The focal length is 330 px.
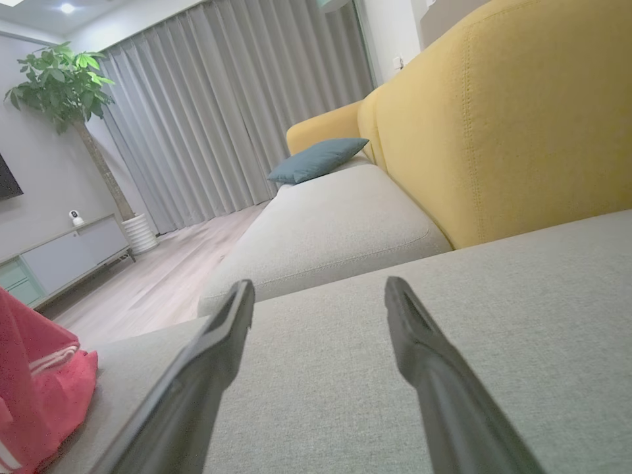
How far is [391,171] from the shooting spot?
4.466ft

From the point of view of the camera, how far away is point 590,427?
17.0 cm

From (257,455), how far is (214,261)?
2.083 metres

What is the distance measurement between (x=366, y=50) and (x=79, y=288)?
139.30 inches

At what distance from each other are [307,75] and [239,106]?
2.659 ft

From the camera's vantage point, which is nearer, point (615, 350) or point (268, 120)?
point (615, 350)

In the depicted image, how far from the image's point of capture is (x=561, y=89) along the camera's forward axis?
463 millimetres

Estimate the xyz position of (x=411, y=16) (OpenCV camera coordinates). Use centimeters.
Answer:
(47.3, -109.0, 166.7)

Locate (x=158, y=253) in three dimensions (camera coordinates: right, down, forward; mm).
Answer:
(-1492, 161, 3066)

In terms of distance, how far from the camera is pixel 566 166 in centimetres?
49.5

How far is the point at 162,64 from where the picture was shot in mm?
3594

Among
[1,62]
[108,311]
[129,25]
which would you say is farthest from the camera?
[129,25]

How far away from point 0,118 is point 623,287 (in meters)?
3.736

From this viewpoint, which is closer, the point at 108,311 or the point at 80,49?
the point at 108,311

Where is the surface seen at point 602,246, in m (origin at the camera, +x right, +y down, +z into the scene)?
(0.304, 0.010, 0.336)

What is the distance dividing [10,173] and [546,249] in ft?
11.047

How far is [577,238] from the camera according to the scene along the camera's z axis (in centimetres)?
37.2

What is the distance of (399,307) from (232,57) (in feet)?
13.251

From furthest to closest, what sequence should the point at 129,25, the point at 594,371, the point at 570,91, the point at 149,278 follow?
1. the point at 129,25
2. the point at 149,278
3. the point at 570,91
4. the point at 594,371

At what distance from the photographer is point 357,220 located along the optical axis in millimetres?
746

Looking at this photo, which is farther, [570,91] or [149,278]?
[149,278]

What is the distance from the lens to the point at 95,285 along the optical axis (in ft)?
8.891

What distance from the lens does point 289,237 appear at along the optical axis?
30.66 inches
